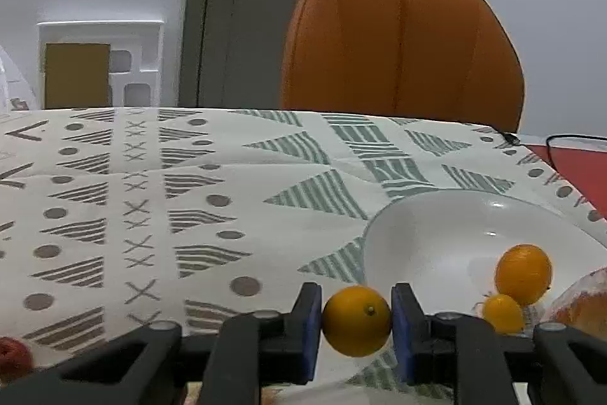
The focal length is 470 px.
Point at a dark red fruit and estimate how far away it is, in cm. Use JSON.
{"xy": [11, 362], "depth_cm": 16.9}
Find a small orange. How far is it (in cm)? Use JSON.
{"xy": [357, 315], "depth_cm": 13.1}
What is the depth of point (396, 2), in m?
0.780
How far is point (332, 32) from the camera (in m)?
0.690
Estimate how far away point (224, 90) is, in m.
1.663
